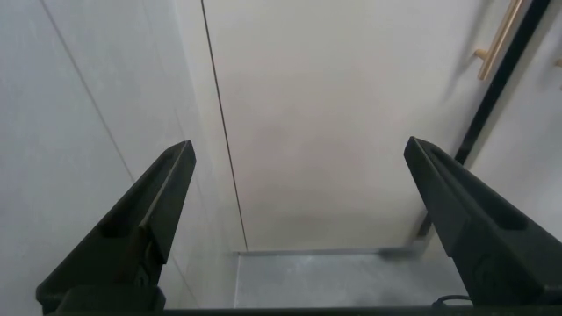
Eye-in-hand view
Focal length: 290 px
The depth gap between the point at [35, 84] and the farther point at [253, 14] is 19 cm.
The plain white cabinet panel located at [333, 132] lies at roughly 50 cm from the camera.
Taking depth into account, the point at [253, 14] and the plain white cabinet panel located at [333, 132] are 23 cm apart.
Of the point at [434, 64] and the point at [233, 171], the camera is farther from the point at [233, 171].
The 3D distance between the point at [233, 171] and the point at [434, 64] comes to 38 cm.
